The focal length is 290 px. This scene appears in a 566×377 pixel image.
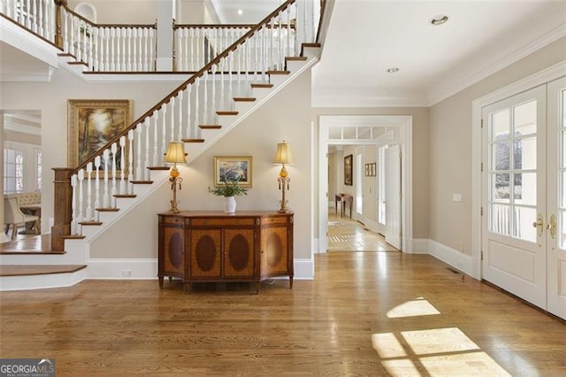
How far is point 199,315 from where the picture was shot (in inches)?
114

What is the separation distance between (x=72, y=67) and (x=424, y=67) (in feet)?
18.2

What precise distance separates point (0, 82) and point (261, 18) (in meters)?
5.90

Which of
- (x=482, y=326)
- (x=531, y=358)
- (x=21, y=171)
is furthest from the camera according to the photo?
(x=21, y=171)

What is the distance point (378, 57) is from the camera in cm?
387

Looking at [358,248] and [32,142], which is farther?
[32,142]

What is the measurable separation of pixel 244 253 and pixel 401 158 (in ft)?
12.1

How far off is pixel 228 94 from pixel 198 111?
528 mm

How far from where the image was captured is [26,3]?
13.9 feet

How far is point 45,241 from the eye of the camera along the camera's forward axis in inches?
176

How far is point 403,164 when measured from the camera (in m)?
5.54

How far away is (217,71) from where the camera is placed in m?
4.56

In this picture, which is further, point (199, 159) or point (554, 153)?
point (199, 159)

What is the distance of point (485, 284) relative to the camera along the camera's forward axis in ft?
12.5

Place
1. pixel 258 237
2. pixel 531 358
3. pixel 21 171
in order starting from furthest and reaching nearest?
pixel 21 171
pixel 258 237
pixel 531 358

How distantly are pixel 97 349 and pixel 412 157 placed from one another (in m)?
5.28

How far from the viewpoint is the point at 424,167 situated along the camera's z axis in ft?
17.7

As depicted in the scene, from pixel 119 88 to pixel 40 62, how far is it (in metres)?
1.09

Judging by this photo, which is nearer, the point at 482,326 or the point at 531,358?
the point at 531,358

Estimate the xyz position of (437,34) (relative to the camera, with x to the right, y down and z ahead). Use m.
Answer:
(1.70, -1.70, 3.22)

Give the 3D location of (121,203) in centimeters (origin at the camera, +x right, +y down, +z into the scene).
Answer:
(-218, 21, 396)

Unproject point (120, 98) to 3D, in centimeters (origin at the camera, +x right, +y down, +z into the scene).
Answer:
(-279, -154, 504)

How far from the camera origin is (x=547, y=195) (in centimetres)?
293
